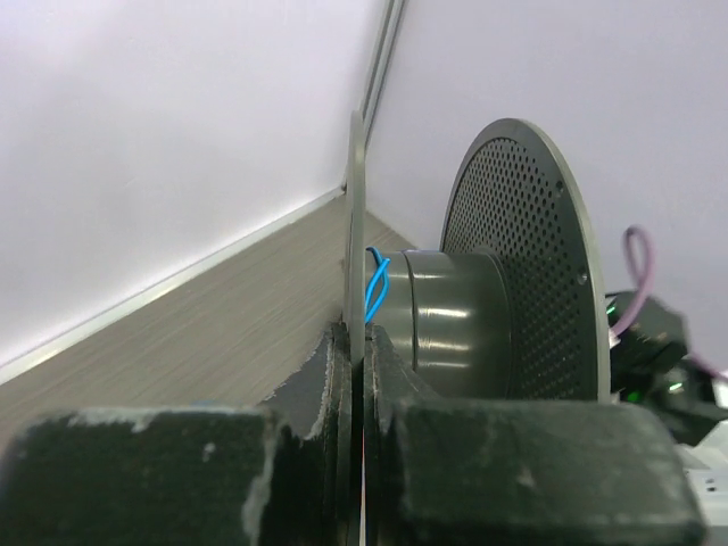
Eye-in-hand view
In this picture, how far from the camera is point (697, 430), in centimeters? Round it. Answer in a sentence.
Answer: The depth of point (697, 430) is 42 cm.
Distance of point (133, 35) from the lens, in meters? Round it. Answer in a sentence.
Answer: Point (133, 35) sits 0.51 m from the camera.
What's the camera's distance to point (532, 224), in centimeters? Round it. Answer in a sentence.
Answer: Point (532, 224) appears at a camera distance of 16 cm.
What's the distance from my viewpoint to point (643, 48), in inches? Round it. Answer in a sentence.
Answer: Relative to the camera, point (643, 48) sits at a depth of 24 in.
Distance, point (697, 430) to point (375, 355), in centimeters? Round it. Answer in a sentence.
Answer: The Euclidean distance from point (697, 430) to point (375, 355) measures 45 cm.
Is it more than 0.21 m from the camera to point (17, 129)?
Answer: yep
